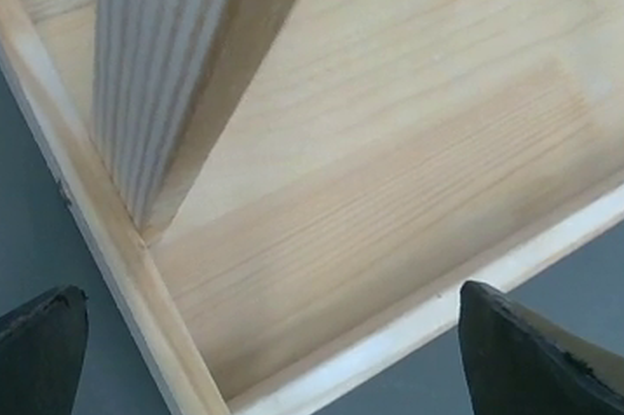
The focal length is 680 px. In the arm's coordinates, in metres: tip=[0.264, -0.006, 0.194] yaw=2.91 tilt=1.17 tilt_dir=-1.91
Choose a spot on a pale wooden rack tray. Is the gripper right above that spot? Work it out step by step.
Pale wooden rack tray: pixel (553, 11)
Going straight down, the gripper lands at: (188, 349)
Error right in the image ≈ 0.223 m
Error up in the image ≈ 0.213 m
Image right, in the arm's axes = (cos(yaw), sin(yaw)) = (cos(2.91), sin(2.91)) = (-0.973, 0.230)
Image up, in the arm's axes = (-sin(yaw), cos(yaw)) = (-0.230, -0.973)
Move = error right × image right + error up × image up = 0.223 × (-0.973, 0.230) + 0.213 × (-0.230, -0.973) = (-0.266, -0.156) m
Target = tip + move = (0.264, -0.006) + (-0.266, -0.156) = (-0.002, -0.162) m
Distance to move = √((-0.266)² + (-0.156)²) = 0.308 m
Lined up (within 0.02 m)? 0.308 ≥ 0.02, so no
